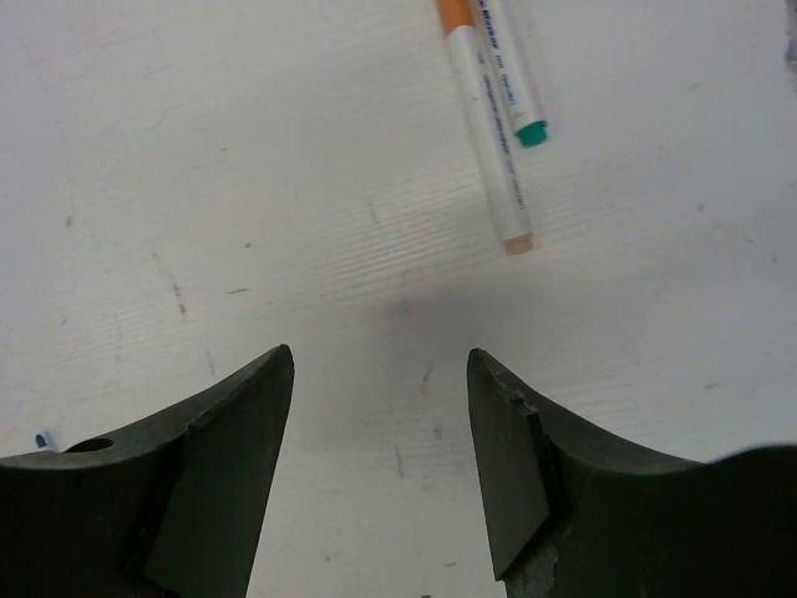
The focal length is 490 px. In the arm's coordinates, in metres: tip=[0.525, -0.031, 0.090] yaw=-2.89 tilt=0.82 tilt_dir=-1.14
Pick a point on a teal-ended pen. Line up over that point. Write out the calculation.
Teal-ended pen: at (504, 55)
Going straight down, the gripper lands at: (415, 329)
Gap right in the image ≈ 0.036 m
Gap up in the image ≈ 0.113 m
Image right, in the arm's axes = (cos(yaw), sin(yaw)) = (cos(-2.89), sin(-2.89)) = (-0.969, -0.249)
Image up, in the arm's axes = (-sin(yaw), cos(yaw)) = (0.249, -0.969)
Move = gap right × image right + gap up × image up = 0.036 × (-0.969, -0.249) + 0.113 × (0.249, -0.969) = (-0.007, -0.118) m
New position = tip + move = (0.525, -0.031) + (-0.007, -0.118) = (0.518, -0.149) m
Distance to move = √((-0.007)² + (-0.118)²) = 0.118 m
Lined up to begin with (within 0.02 m)? 0.118 ≥ 0.02, so no
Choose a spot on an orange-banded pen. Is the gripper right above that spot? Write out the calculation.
Orange-banded pen: at (491, 161)
Going straight down, the gripper lands at: (415, 329)
Gap right in the image ≈ 0.032 m
Gap up in the image ≈ 0.071 m
Image right, in the arm's axes = (cos(yaw), sin(yaw)) = (cos(-2.89), sin(-2.89)) = (-0.969, -0.249)
Image up, in the arm's axes = (-sin(yaw), cos(yaw)) = (0.249, -0.969)
Move = gap right × image right + gap up × image up = 0.032 × (-0.969, -0.249) + 0.071 × (0.249, -0.969) = (-0.013, -0.077) m
New position = tip + move = (0.525, -0.031) + (-0.013, -0.077) = (0.512, -0.108) m
Distance to move = √((-0.013)² + (-0.077)²) = 0.078 m
Lined up (within 0.02 m)? 0.078 ≥ 0.02, so no
